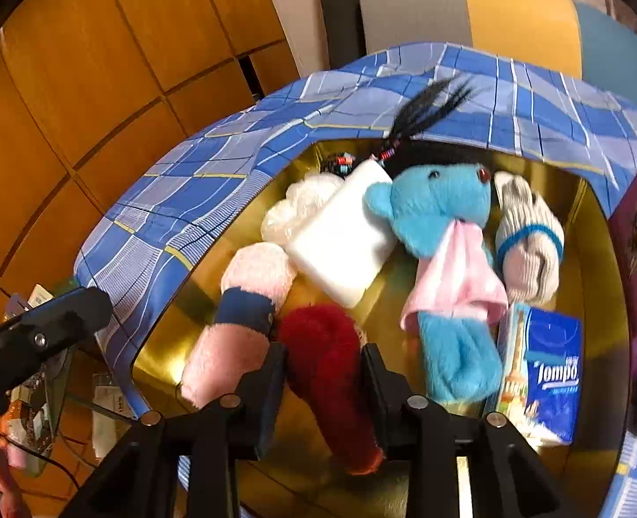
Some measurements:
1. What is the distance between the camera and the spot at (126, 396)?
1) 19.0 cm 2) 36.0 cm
1) 19.0 cm
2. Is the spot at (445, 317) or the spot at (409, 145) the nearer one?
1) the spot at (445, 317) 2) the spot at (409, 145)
1) the spot at (445, 317)
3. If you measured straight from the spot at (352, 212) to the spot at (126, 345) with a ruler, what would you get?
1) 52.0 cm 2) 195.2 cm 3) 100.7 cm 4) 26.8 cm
4) 26.8 cm
